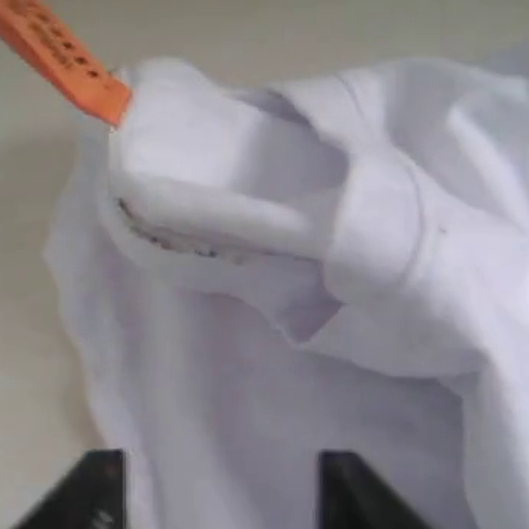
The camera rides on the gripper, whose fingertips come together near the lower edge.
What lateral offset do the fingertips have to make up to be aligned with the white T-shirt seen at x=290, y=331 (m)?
Right 0.020 m.
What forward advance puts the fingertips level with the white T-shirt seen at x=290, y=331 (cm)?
~11.1 cm.
